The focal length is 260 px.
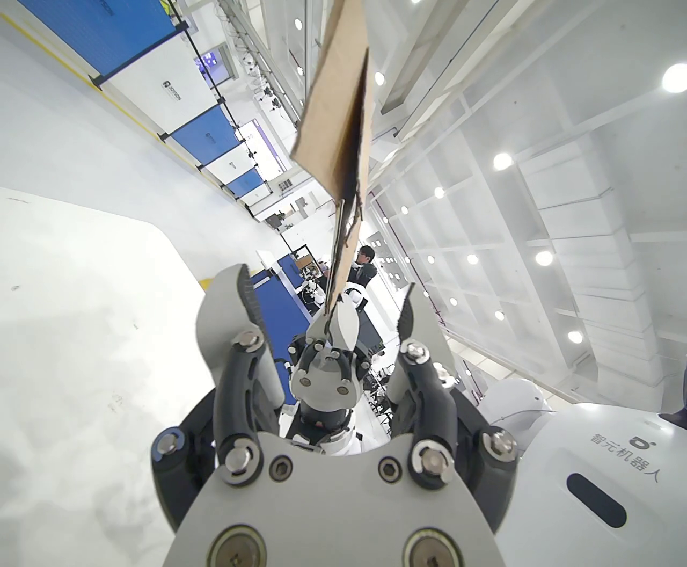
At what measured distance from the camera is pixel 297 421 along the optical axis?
0.922ft

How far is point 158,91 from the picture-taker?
2.827 meters

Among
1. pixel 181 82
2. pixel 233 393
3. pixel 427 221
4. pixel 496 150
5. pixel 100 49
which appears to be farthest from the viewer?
pixel 427 221

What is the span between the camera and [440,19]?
3.092m

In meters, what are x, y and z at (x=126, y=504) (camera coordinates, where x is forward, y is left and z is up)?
(0.236, 0.210, -0.216)

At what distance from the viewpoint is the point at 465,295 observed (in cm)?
601.6

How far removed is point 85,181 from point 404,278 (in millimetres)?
6649

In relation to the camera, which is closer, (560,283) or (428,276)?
(560,283)

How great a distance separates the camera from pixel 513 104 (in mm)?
3104

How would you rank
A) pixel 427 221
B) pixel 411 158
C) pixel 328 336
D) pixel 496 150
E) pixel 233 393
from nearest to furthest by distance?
pixel 233 393 < pixel 328 336 < pixel 496 150 < pixel 411 158 < pixel 427 221

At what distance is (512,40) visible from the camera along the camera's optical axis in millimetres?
2640

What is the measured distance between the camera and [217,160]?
4441 millimetres

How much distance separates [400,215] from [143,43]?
576.3cm

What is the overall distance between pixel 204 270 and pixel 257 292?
5.493 feet

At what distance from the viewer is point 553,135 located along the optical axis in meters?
2.878

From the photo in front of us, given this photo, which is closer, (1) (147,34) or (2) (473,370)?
(1) (147,34)

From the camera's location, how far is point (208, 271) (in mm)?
2627

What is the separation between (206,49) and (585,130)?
6.113m

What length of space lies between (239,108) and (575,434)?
7163 millimetres

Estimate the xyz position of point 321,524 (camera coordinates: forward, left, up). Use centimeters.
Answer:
(5.0, 0.3, -4.8)

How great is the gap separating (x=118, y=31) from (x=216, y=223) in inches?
87.83

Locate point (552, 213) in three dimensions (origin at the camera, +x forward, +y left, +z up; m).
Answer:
(3.529, -3.122, 1.102)

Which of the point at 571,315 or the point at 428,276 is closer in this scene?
the point at 571,315
